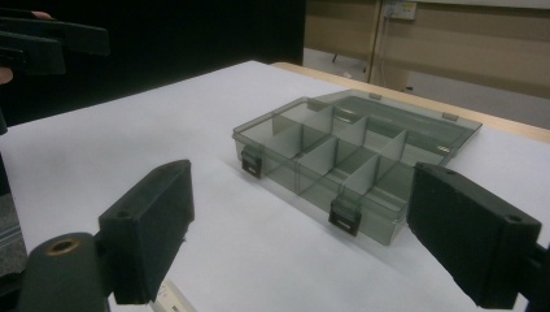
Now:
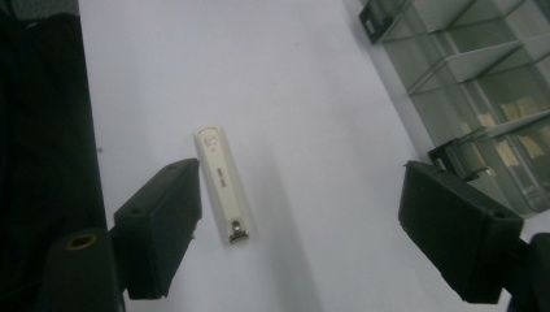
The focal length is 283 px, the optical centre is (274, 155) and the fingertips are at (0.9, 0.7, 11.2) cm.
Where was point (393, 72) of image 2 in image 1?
[281, 187]
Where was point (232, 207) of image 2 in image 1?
out of view
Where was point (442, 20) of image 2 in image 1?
[294, 148]
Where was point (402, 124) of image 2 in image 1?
[304, 213]
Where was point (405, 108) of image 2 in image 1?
[300, 203]
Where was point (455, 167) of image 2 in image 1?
[346, 217]
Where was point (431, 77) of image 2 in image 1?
[300, 177]
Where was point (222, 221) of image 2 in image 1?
out of view
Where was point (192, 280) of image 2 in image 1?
out of view
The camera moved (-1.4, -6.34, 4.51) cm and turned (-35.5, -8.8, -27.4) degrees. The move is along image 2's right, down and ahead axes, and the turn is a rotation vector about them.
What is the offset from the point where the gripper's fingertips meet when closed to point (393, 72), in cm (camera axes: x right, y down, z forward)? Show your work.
Match in image 1: (281, 187)
Lens distortion: small
Corrected for the turn = (281, 187) rotated by (35.5, 8.8, 27.4) degrees = (357, 16)
Disparity in y = 16 - 72 = -56 px
Pixels from centre = 16 - 155 = -139 px
Depth = (focal length * move down - pixels from centre * move ahead) / disparity = (283 * (-6.34) - (-139) * 4.51) / (-56) = (-1794.22 - (-626.89)) / (-56) = -1167.33 / (-56) = 20.8 cm
Right of the camera: about 8.8 cm
Down from the camera: about -6.2 cm
Offset = (right, down, depth) - fingertips = (8.8, -6.2, 20.8) - (0.9, 0.7, 11.2) = (7.9, -6.9, 9.6) cm
Would closing now pinch that exact spot? no
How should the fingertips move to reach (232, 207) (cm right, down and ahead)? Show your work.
Match in image 1: out of view, so can't triangulate
Estimated depth: about 15.3 cm
Right of the camera = (x - centre x) * depth / focal length = (232 - 274) * 15.3 / 283 = -2.3 cm
Down from the camera = (y - centre y) * depth / focal length = (207 - 155) * 15.3 / 283 = 2.8 cm
Offset = (right, down, depth) - fingertips = (-2.3, 2.8, 15.3) - (0.9, 0.7, 11.2) = (-3.2, 2.1, 4.1) cm
Would closing now pinch that exact spot? no
